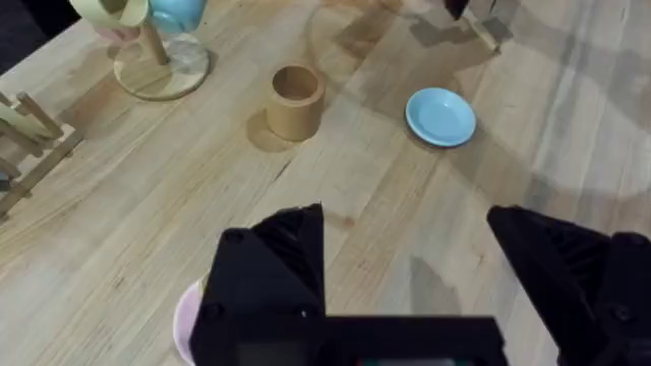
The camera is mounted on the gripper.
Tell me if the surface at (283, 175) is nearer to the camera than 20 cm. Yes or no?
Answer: No
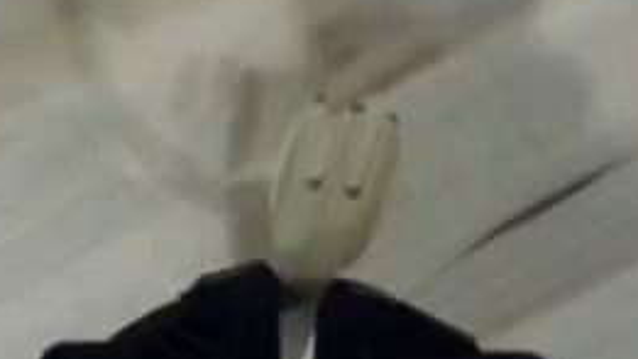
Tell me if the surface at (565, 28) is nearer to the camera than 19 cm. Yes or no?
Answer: No
